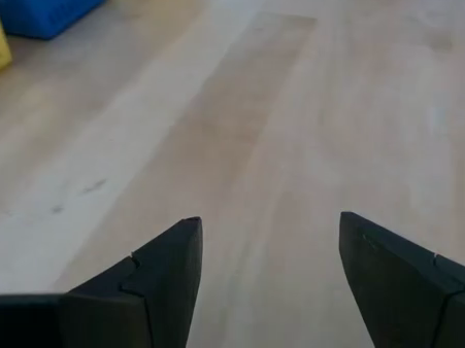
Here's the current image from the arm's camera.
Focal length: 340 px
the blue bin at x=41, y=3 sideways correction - Left 15.0 centimetres
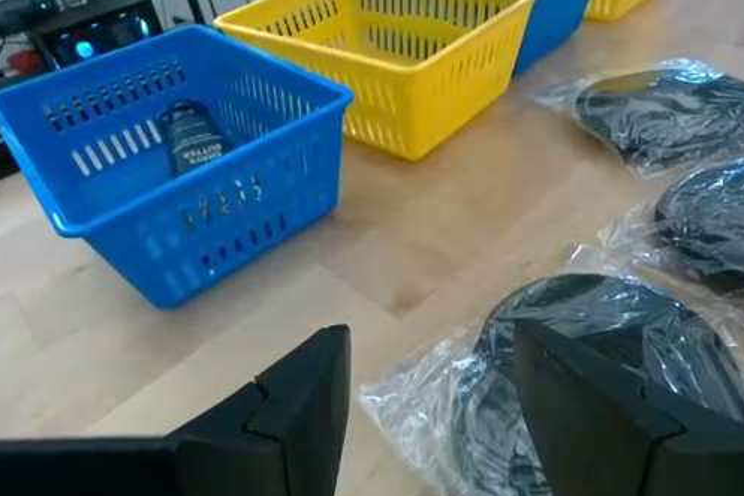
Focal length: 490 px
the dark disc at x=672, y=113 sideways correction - Right 13.7 centimetres
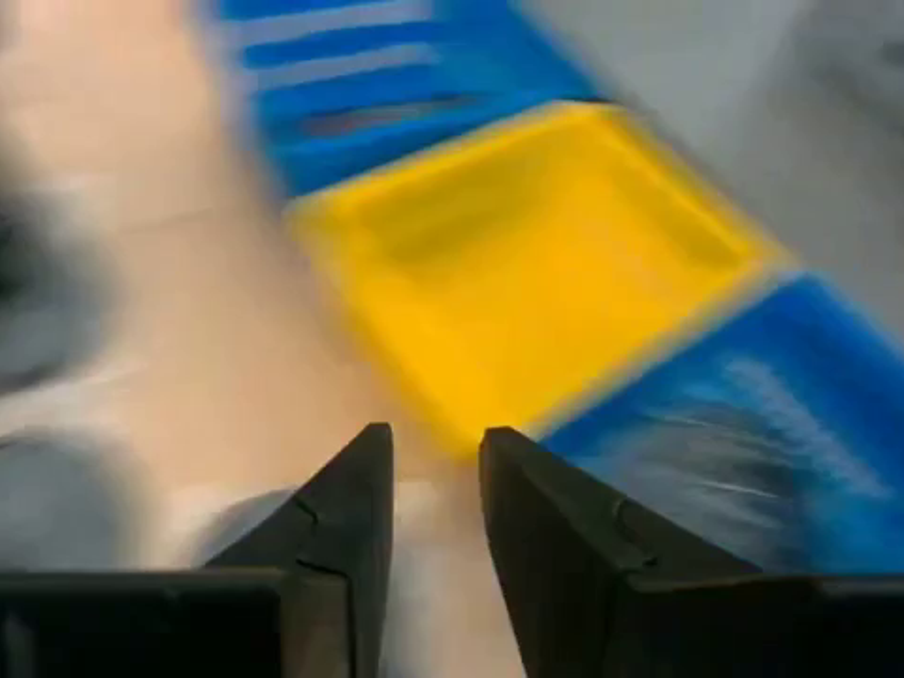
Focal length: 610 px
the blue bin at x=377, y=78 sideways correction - Left 0.8 centimetres
